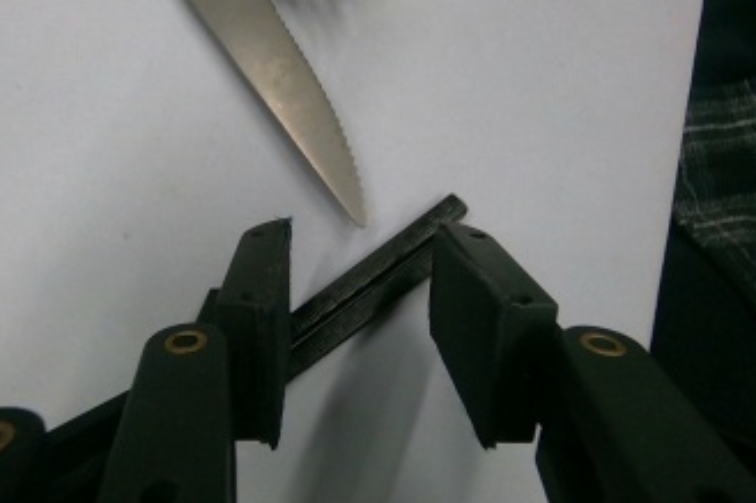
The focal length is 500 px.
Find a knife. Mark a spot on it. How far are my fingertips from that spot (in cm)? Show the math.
Where the fingertips would meet: pixel (361, 262), depth ≈ 11.4 cm
Knife: pixel (228, 3), depth ≈ 14.9 cm
Forward = object depth - fingertip depth = 14.9 - 11.4 = 3.5 cm
Right of the fingertips ≈ -3.7 cm
Down from the fingertips ≈ -7.5 cm
Total distance = √(forward² + right² + down²) = √(3.5² + (-3.7)² + (-7.5)²) = 9.1 cm
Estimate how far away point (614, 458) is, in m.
0.05
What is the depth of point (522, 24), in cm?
14.9
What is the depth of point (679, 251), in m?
0.19
